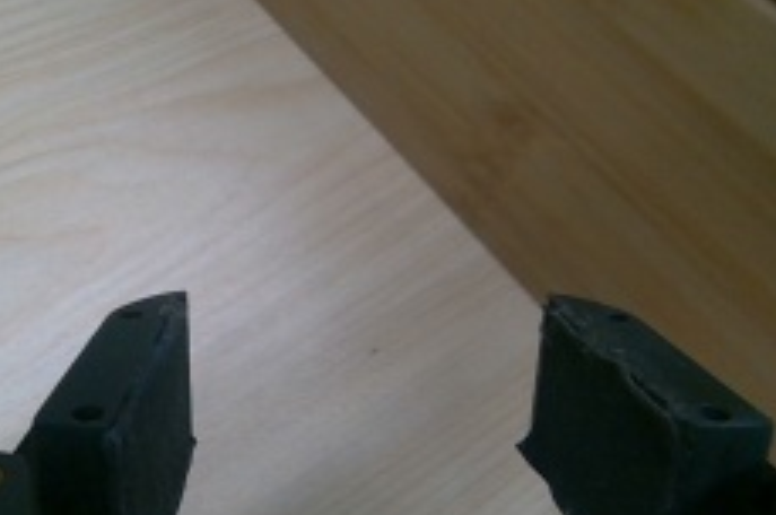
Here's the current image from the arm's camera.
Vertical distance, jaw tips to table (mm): 26
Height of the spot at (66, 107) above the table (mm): 0
